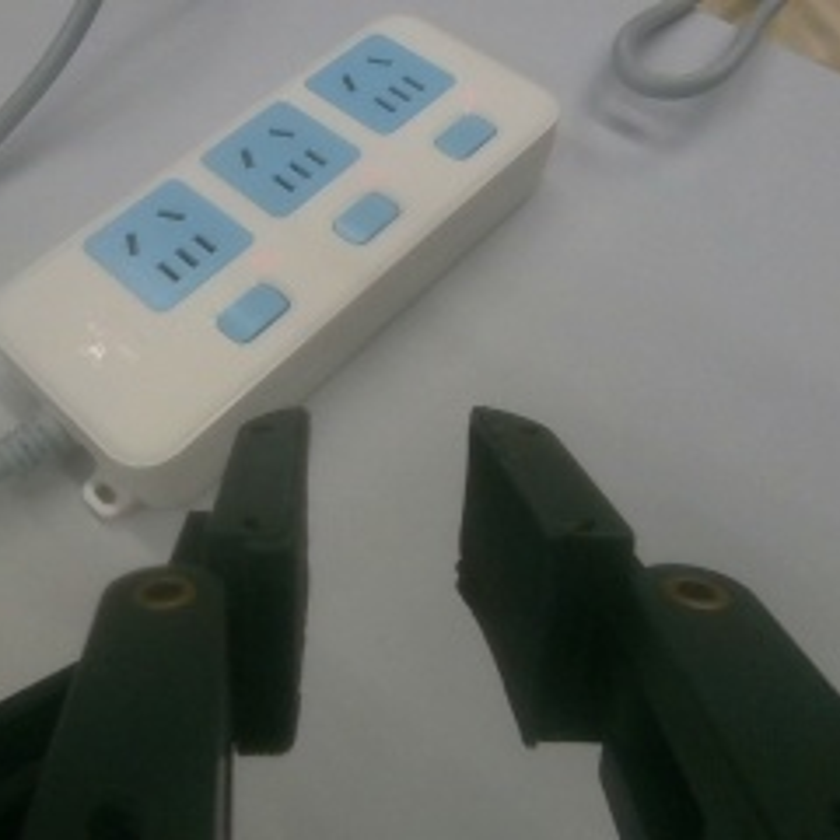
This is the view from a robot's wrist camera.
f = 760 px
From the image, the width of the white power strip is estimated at 7 centimeters.
